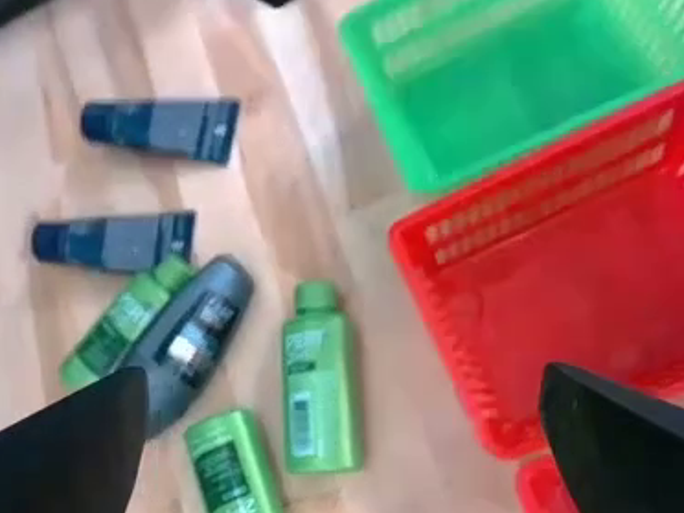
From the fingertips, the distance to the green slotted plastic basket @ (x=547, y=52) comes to thirty centimetres.
